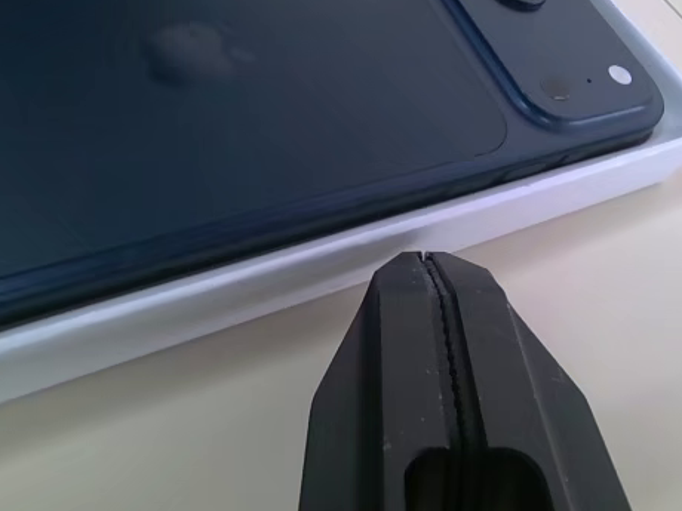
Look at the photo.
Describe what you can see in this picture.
A dark blue phone lies back-up in a shallow white box on a pale surface, with the tip of a black gripper in front of it.
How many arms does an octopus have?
Eight arms
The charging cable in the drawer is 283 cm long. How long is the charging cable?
283 cm
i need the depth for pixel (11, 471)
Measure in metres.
0.095 m
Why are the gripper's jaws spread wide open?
They aren't spread open; the jaws are closed together.
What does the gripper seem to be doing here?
Possibly handling a boxed phone
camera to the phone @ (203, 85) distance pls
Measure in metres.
0.104 m
